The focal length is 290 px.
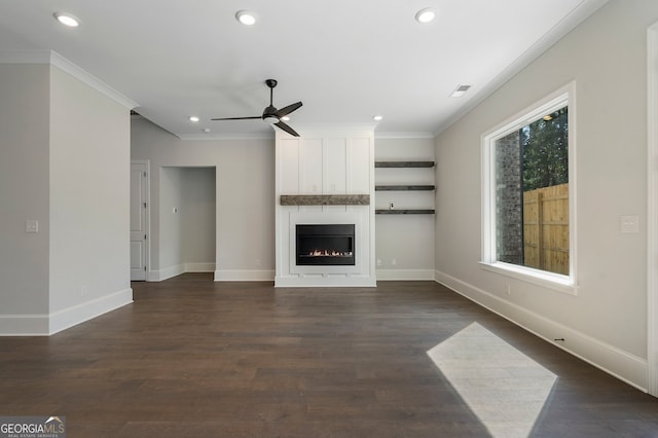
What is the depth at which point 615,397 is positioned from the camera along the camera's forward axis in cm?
188

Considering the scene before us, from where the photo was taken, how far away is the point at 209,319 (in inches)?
137

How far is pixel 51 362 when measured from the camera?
94.6 inches

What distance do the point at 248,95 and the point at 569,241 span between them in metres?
3.98

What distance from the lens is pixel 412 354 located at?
252 centimetres

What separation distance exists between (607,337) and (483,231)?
1930 millimetres

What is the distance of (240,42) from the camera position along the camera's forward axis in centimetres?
281

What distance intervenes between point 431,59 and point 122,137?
4159 mm

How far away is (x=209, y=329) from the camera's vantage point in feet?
10.3

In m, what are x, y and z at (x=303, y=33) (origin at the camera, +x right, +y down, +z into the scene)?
(-0.23, -1.69, 2.67)

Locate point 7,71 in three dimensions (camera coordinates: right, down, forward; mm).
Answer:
(-3318, -1524, 3025)

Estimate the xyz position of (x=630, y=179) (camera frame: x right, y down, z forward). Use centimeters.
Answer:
(209, -27, 203)

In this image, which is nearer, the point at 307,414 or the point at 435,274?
the point at 307,414

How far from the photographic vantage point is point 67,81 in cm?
324

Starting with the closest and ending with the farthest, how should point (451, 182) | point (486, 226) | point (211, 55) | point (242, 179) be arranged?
point (211, 55), point (486, 226), point (451, 182), point (242, 179)

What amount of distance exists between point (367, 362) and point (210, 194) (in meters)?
5.49

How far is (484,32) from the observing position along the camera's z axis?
8.71 feet

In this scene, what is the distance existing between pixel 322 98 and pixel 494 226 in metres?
2.94

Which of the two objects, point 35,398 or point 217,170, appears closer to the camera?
point 35,398

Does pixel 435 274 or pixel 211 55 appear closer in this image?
pixel 211 55

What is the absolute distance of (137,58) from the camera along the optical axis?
3086 millimetres

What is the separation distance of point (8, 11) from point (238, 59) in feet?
5.91

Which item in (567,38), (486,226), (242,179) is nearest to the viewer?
(567,38)
